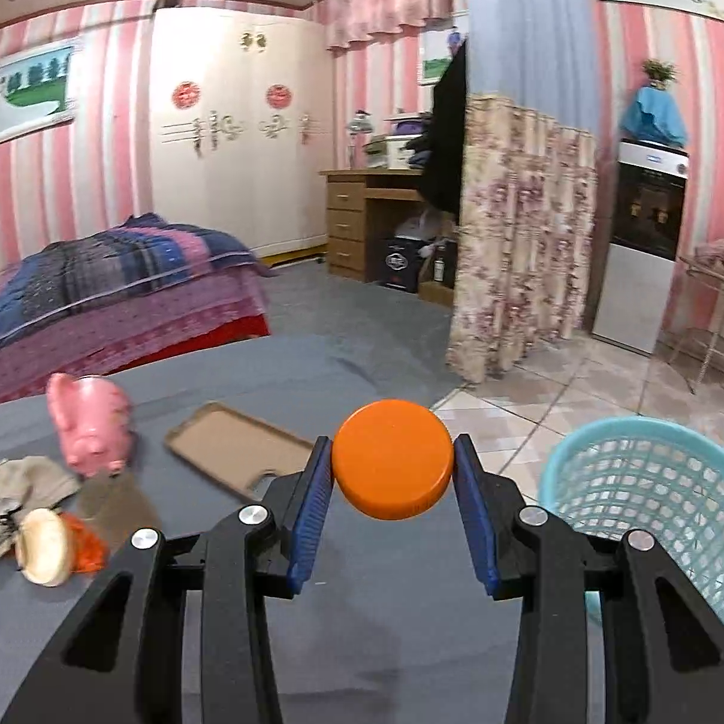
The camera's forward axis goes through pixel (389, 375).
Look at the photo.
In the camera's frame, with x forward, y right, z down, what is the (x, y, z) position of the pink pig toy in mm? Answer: [226, -249, 54]
